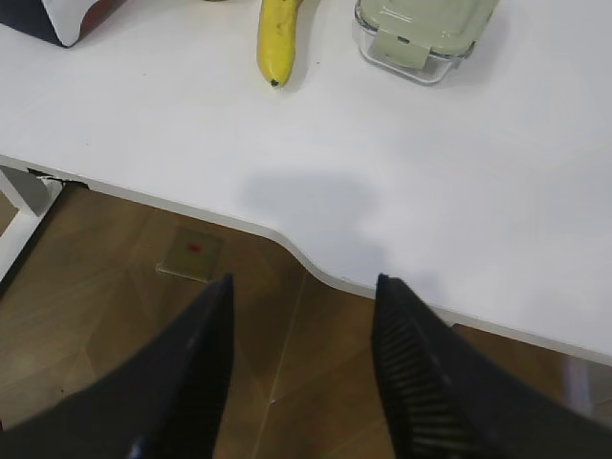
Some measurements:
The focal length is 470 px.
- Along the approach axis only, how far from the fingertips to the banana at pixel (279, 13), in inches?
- 13.4 in
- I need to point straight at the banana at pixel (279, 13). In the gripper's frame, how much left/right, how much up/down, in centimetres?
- 1.4 cm left, 6.0 cm up
